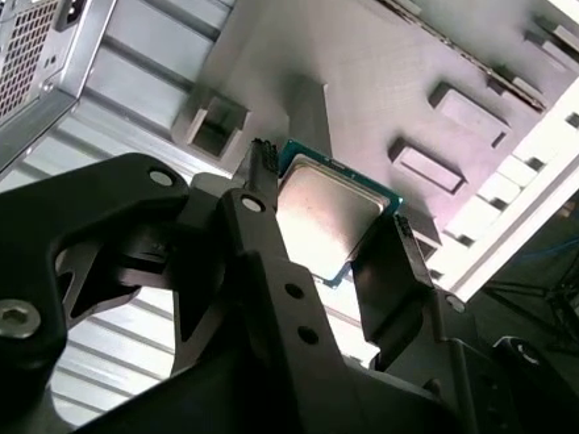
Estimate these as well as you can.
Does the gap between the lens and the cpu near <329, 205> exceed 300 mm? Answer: nope
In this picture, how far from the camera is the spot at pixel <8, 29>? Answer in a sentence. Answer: The camera's distance to the spot at pixel <8, 29> comes out to 186 mm.
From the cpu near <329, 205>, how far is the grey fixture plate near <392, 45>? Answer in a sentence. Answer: A string stretched from the cpu near <329, 205> to the grey fixture plate near <392, 45> would measure 231 mm.
